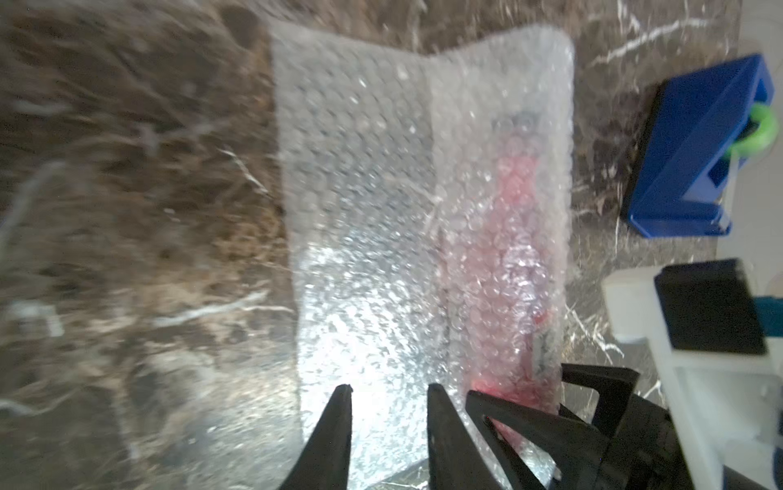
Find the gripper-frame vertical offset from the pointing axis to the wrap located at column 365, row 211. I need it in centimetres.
Up 3 centimetres
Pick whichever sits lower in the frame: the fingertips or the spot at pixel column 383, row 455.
The spot at pixel column 383, row 455
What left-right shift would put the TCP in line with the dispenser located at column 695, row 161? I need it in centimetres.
Right 28 centimetres
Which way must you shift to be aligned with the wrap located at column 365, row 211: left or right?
Left
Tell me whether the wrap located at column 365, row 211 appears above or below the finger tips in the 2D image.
Above
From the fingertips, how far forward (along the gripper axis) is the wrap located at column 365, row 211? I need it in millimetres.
Approximately 91 millimetres
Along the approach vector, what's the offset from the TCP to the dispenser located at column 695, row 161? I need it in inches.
Approximately 8 inches
